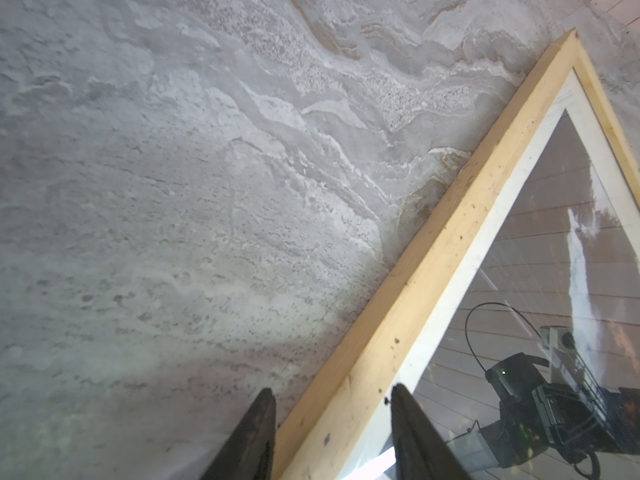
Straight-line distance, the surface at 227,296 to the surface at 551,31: 38 centimetres.
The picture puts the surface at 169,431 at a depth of 10 centimetres.
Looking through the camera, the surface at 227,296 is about 11 centimetres away.
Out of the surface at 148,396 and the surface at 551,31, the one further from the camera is the surface at 551,31.
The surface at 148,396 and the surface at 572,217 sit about 31 centimetres from each other.
